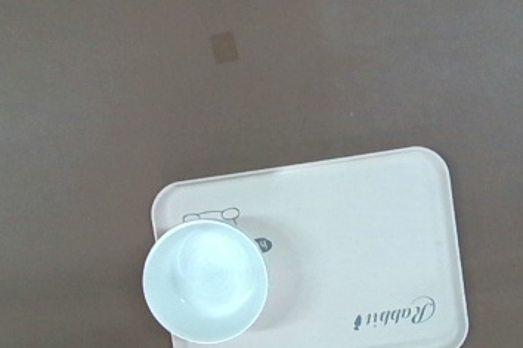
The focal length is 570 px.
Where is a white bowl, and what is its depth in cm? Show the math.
Pixel: (204, 269)
Edges: (144, 281), (266, 281)
Apparent size = 266 - 144 = 122 px
Physical size ≈ 11.7 cm
Depth = focal length × physical size / apparent size = 570 × 11.7 / 122 = 54.7 cm
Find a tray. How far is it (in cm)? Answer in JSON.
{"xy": [355, 232], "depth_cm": 58.6}
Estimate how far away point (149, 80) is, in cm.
58.4
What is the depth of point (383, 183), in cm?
58.2
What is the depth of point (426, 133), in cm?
58.0
